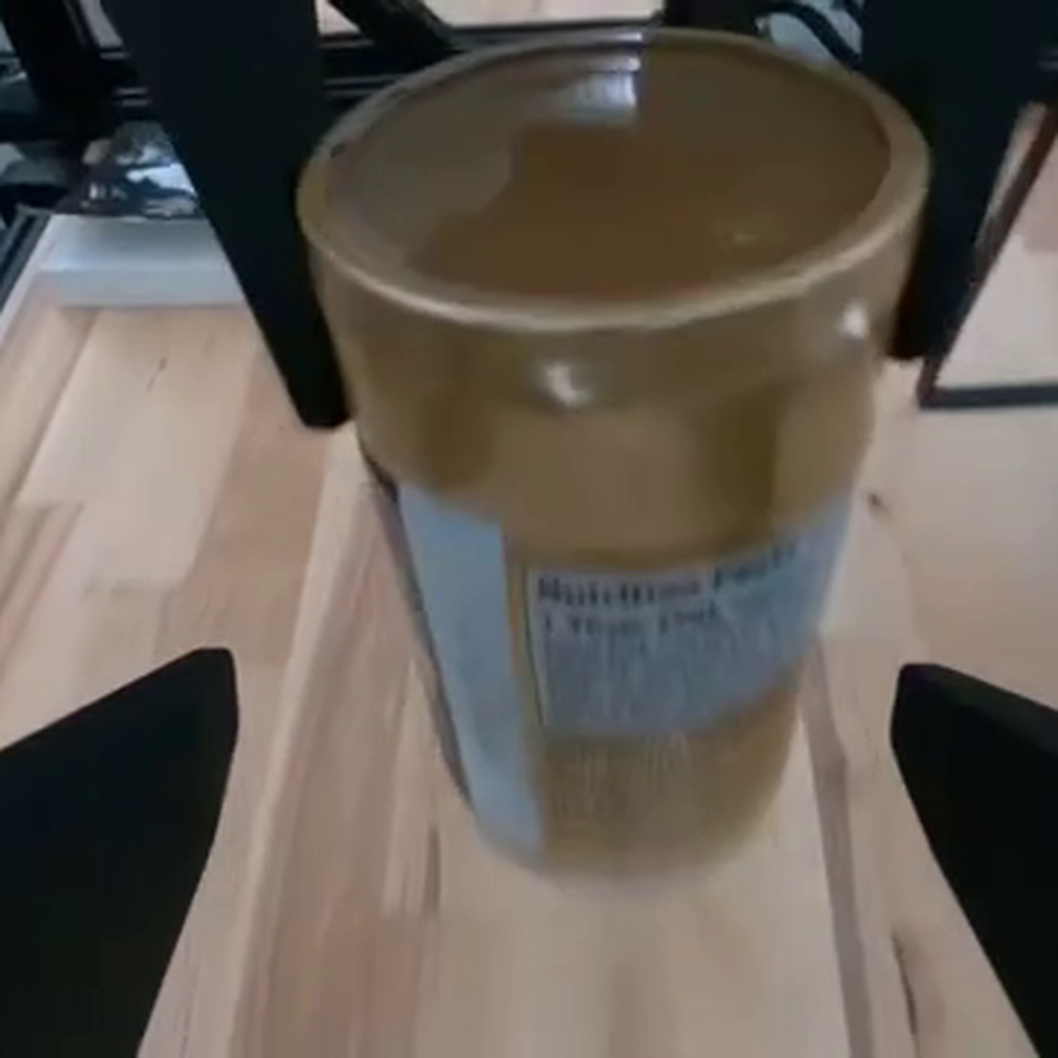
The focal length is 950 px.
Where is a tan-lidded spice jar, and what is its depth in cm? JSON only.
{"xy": [609, 442], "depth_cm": 7.8}
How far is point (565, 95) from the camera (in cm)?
10.4
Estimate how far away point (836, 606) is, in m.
0.339
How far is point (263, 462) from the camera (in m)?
0.400
